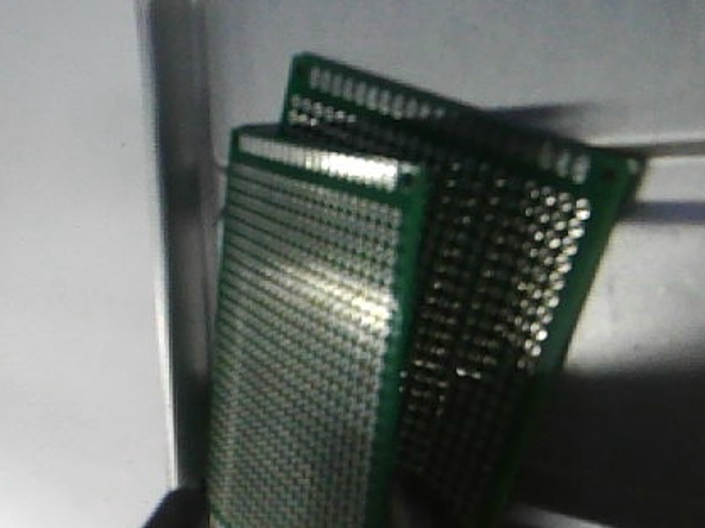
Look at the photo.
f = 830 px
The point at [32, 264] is 0.00 m above the table.
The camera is 0.11 m above the table.
